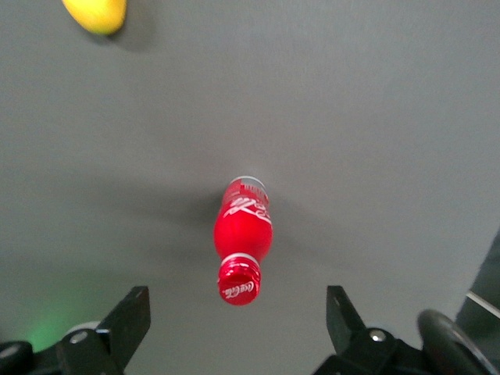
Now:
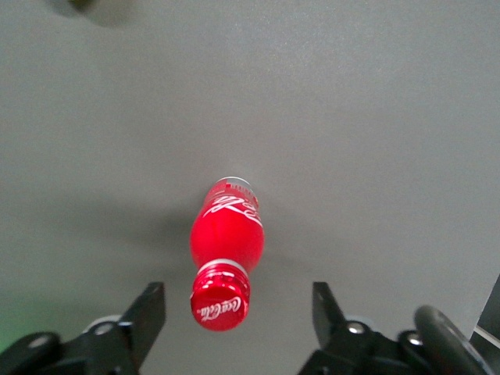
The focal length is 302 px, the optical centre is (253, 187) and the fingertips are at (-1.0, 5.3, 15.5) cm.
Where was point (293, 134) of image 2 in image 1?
[298, 138]
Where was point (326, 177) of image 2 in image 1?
[328, 175]
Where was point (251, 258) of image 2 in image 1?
[261, 251]
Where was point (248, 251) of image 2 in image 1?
[259, 246]
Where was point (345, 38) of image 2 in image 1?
[343, 52]
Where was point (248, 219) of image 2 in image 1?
[259, 219]
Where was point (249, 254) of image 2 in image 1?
[260, 248]
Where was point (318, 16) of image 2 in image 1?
[318, 33]
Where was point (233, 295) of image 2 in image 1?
[248, 280]
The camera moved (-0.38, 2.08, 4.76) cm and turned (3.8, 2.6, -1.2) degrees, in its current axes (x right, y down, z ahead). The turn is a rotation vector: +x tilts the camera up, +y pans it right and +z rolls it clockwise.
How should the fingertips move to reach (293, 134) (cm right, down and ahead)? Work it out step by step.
Same point in image 1: (298, 138)
Lens distortion: small
Corrected for the turn = (298, 138) rotated by (-3.8, -2.6, 1.2) degrees = (285, 159)
Shift in y = 159 − 134 = 25 px
Pixels from centre = 159 − 187 = -28 px
Depth = (focal length × move down − pixels from centre × move ahead) ÷ shift = (302 × 2.08 − (-28) × 4.76) ÷ 25 = (628.16 − (-133.28)) ÷ 25 = 761.44 ÷ 25 = 30.5 cm
Right of the camera = (x − centre x) × depth ÷ focal length = (293 − 253) × 30.5 ÷ 302 = 4.0 cm
Down from the camera = (y − centre y) × depth ÷ focal length = (134 − 187) × 30.5 ÷ 302 = -5.4 cm
From the fingertips = (right, down, depth) − fingertips = (4.0, -5.4, 30.5) − (-1.0, 5.3, 15.5) = (5.0, -10.7, 15.0) cm
If I closed now, would that point be between the fingertips? no
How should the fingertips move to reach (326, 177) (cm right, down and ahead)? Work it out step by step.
Same point in image 1: (328, 175)
Lens distortion: small
Corrected for the turn = (328, 175) rotated by (-3.8, -2.6, 1.2) degrees = (314, 196)
Shift in y = 196 − 177 = 19 px
Pixels from centre = 196 − 187 = 9 px
Depth = (focal length × move down − pixels from centre × move ahead) ÷ shift = (302 × 2.08 − 9 × 4.76) ÷ 19 = (628.16 − 42.84) ÷ 19 = 585.32 ÷ 19 = 30.8 cm
Right of the camera = (x − centre x) × depth ÷ focal length = (326 − 253) × 30.8 ÷ 302 = 7.4 cm
Down from the camera = (y − centre y) × depth ÷ focal length = (177 − 187) × 30.8 ÷ 302 = -1.0 cm
From the fingertips = (right, down, depth) − fingertips = (7.4, -1.0, 30.8) − (-1.0, 5.3, 15.5) = (8.4, -6.3, 15.3) cm
If I closed now, would that point be between the fingertips? no
